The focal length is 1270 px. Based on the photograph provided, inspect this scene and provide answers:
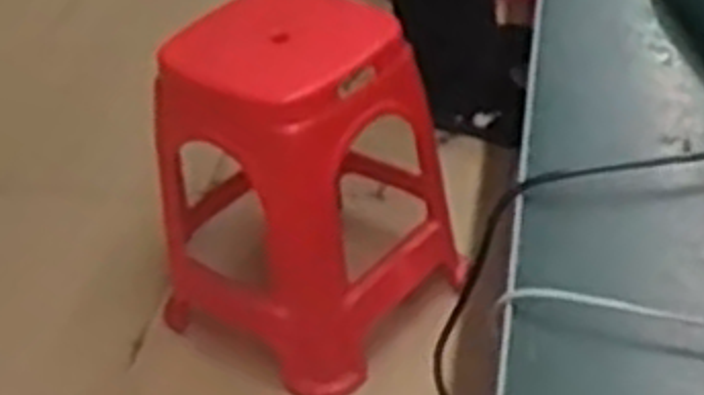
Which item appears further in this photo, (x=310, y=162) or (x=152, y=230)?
(x=152, y=230)

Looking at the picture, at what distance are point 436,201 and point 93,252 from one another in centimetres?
54.4

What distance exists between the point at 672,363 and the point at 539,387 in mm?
69

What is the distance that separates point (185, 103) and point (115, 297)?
1.308 ft

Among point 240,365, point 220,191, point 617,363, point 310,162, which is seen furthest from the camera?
point 220,191

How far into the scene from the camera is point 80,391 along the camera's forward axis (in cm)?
185.1

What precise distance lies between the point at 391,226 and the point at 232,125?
0.524 meters

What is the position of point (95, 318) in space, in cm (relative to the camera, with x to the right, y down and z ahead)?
(-38.0, 18.0, 190.8)

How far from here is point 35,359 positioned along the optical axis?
6.184ft

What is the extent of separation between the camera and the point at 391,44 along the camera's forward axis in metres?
1.633

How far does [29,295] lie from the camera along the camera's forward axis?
75.73 inches

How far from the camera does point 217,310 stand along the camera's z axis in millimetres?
1842

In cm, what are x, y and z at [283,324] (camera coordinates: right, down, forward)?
(-9.4, 17.5, 174.8)

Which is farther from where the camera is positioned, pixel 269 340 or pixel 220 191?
pixel 220 191

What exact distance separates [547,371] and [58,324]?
1392mm

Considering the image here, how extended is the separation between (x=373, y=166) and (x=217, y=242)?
0.302 meters

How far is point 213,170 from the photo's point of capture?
2.227 meters

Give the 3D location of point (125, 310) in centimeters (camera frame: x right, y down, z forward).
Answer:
(-33.5, 16.8, 190.7)

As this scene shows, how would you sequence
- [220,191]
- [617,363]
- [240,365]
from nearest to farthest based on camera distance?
[617,363] < [240,365] < [220,191]

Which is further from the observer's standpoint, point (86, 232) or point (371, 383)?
point (86, 232)

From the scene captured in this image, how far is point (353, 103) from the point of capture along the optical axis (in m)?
1.642

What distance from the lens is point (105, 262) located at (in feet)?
6.342

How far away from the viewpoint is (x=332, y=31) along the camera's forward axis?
1.658m
